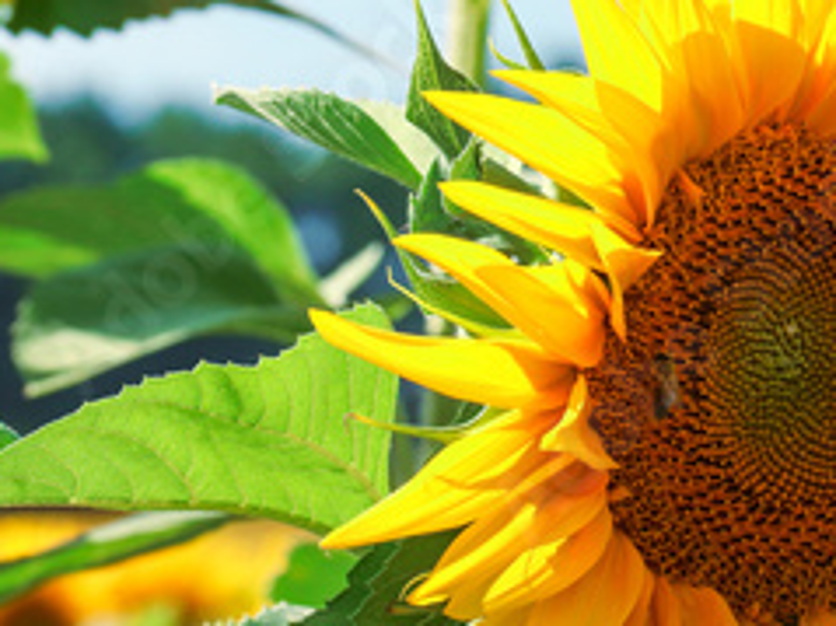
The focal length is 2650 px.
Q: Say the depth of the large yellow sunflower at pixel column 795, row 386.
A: 63.2 cm
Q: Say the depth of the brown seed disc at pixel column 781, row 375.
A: 62.9 cm
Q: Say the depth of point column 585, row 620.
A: 57.7 cm
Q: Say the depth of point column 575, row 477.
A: 58.5 cm
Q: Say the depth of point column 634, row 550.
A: 60.0 cm
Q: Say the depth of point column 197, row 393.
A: 57.7 cm
